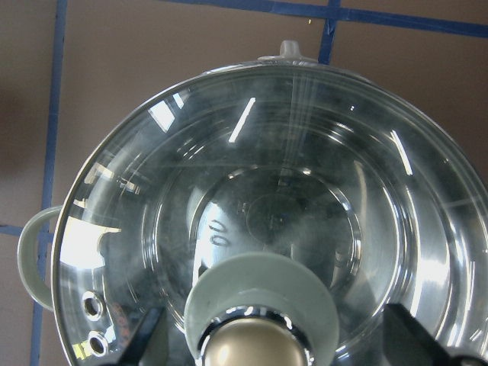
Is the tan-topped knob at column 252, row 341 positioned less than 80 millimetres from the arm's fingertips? Yep.
